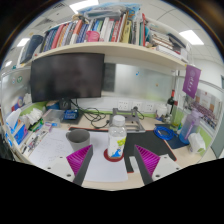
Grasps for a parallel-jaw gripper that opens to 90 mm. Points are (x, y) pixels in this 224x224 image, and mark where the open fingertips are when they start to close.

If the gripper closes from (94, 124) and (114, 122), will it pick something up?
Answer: No

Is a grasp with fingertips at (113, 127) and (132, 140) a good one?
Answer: No

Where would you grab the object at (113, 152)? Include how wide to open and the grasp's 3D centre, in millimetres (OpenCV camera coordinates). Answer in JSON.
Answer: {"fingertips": [[109, 122], [127, 132]], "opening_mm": 75, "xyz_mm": [16, 49, 275]}

